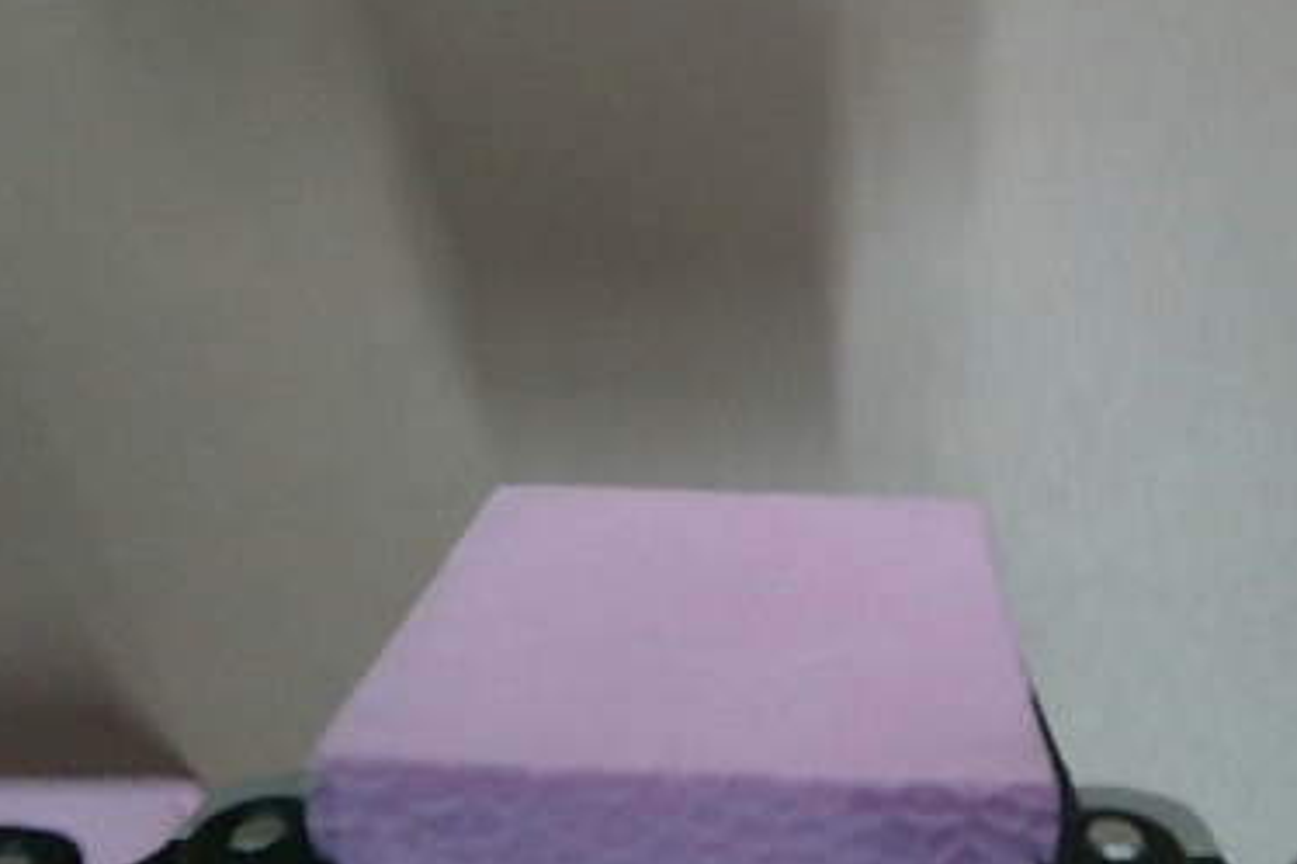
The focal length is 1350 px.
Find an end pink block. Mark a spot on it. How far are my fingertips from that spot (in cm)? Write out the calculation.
Where the fingertips would meet: pixel (724, 755), depth: about 16.4 cm
End pink block: pixel (684, 785), depth: about 10.6 cm
Ahead = object depth - fingertip depth = 10.6 - 16.4 = -5.8 cm
Right of the fingertips: about 0.1 cm
Down from the fingertips: about -2.0 cm
Straight-line distance = sqrt(ahead^2 + right^2 + down^2) = sqrt((-5.8)^2 + 0.1^2 + (-2.0)^2) = 6.1 cm
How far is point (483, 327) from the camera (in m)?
0.23
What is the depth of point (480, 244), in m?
0.23
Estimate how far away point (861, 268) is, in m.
0.23
